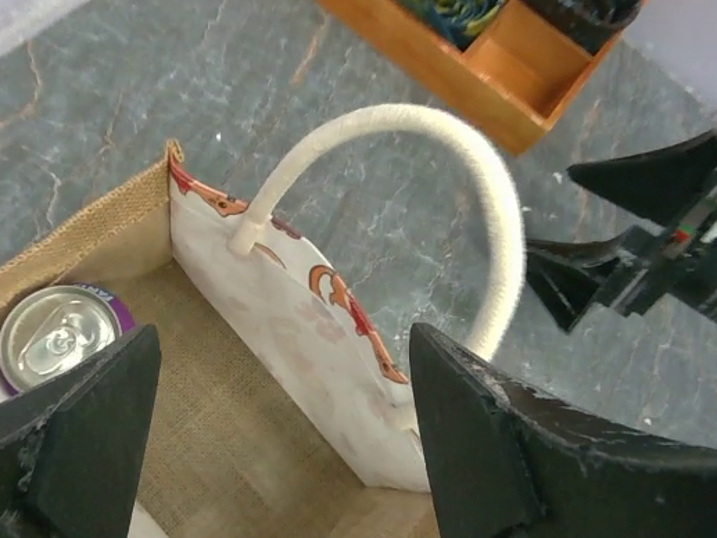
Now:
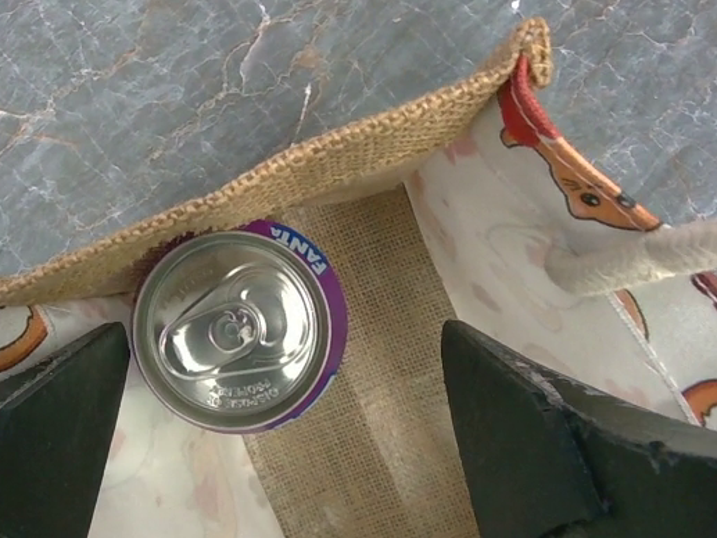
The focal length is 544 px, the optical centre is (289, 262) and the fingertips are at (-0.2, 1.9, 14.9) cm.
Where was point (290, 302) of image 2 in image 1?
[95, 320]
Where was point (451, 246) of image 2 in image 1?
[207, 278]
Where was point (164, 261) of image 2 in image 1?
[16, 309]
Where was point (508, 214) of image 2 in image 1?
[212, 234]
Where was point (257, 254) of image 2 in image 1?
[70, 298]
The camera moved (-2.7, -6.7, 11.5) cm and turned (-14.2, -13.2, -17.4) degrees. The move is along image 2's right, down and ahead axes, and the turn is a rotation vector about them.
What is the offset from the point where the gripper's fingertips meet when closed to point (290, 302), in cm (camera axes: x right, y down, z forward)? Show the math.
In image 1: (95, 320)
Lens distortion: small
Without the rotation = (95, 320) rotated by (14.2, 13.2, 17.4) degrees = (237, 146)
Shift in y = 146 − 302 = -156 px
Pixels from centre = 146 − 262 = -116 px
Depth = (focal length × move down − pixels from centre × move ahead) / shift = (544 × (-6.7) − (-116) × 11.5) / (-156) = (-3644.8 − (-1334)) / (-156) = -2310.8 / (-156) = 14.8 cm
Right of the camera = (x − centre x) × depth / focal length = (290 − 289) × 14.8 / 544 = 0.0 cm
Down from the camera = (y − centre y) × depth / focal length = (302 − 262) × 14.8 / 544 = 1.1 cm
From the fingertips = (right, down, depth) − fingertips = (0.0, 1.1, 14.8) − (-0.2, 1.9, 14.9) = (0.2, -0.8, -0.1) cm
Is that point where the fingertips would close? maybe
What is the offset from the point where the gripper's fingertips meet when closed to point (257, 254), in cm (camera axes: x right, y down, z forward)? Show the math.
In image 1: (70, 298)
Lens distortion: small
Without the rotation = (70, 298) rotated by (14.2, 13.2, 17.4) degrees = (220, 119)
Shift in y = 119 − 254 = -135 px
Pixels from centre = 119 − 262 = -143 px
Depth = (focal length × move down − pixels from centre × move ahead) / shift = (544 × (-6.7) − (-143) × 11.5) / (-135) = (-3644.8 − (-1644.5)) / (-135) = -2000.3 / (-135) = 14.8 cm
Right of the camera = (x − centre x) × depth / focal length = (257 − 289) × 14.8 / 544 = -0.9 cm
Down from the camera = (y − centre y) × depth / focal length = (254 − 262) × 14.8 / 544 = -0.2 cm
From the fingertips = (right, down, depth) − fingertips = (-0.9, -0.2, 14.8) − (-0.2, 1.9, 14.9) = (-0.7, -2.1, -0.1) cm
Is that point where the fingertips would close? no
